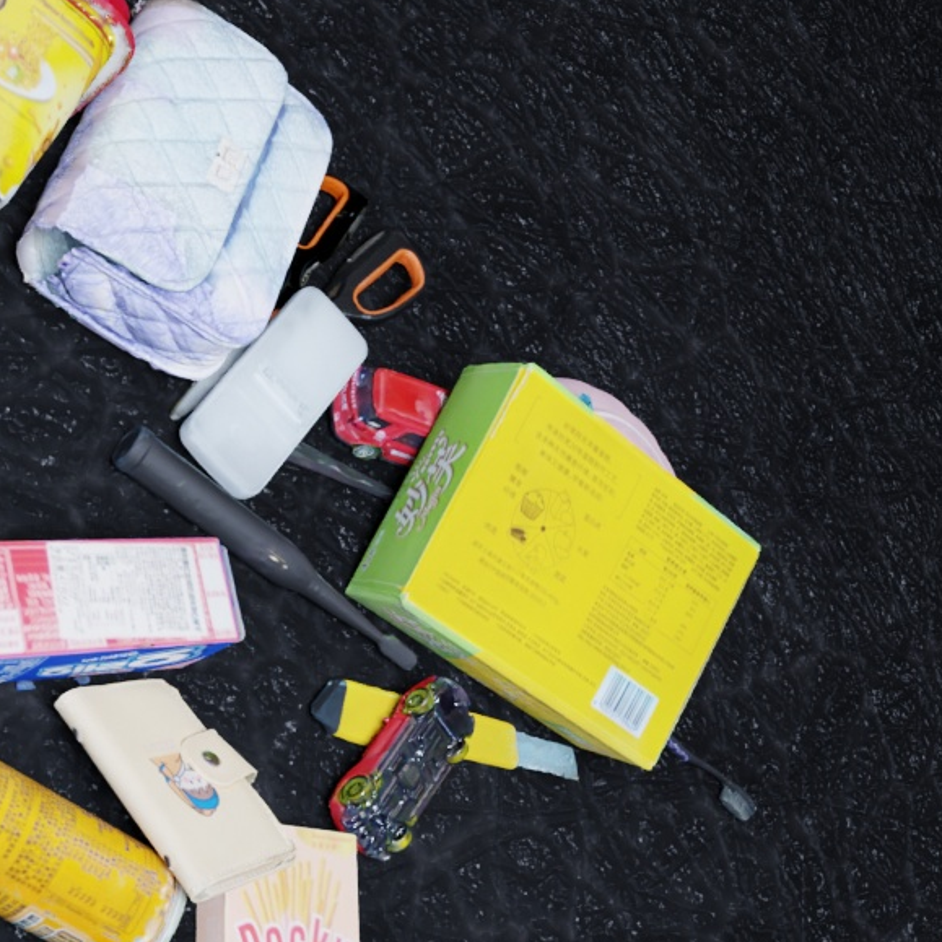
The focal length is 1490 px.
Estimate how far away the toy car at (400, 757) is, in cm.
80.8
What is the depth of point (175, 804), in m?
0.693
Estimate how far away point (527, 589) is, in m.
0.838
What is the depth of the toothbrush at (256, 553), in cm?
81.1
